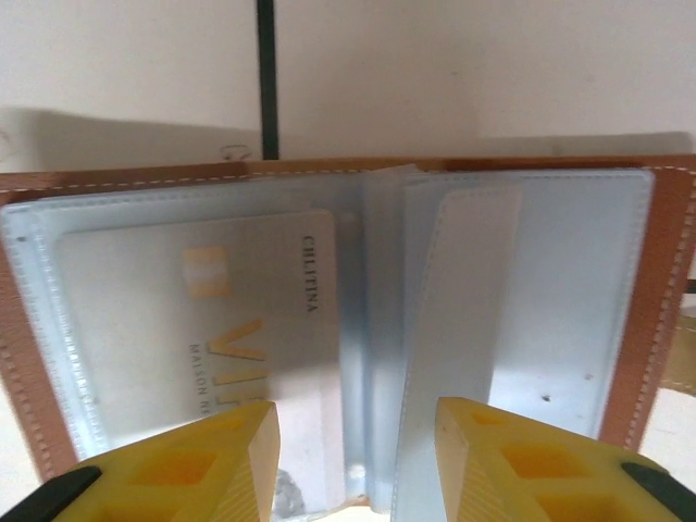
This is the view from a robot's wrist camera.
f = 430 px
**The gripper needs to line up with the pale silver credit card at (207, 315); what side-to-side move does that take (mm)? Just the number. Count right as positive.**
-33

**Self-check: in my camera frame, up or down to aim at the pale silver credit card at (207, 315)?**
up

**Would the gripper still be short of the pale silver credit card at (207, 315) after advancing 30 millimetres in the direction it points?**
no

